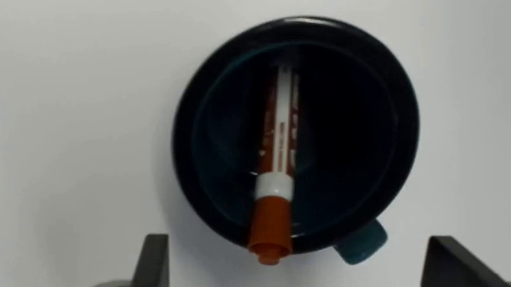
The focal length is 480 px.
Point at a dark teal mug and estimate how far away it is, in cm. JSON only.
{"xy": [358, 105], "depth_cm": 22.6}
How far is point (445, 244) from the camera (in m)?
0.147
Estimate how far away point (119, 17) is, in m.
0.267
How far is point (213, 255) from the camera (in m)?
0.315
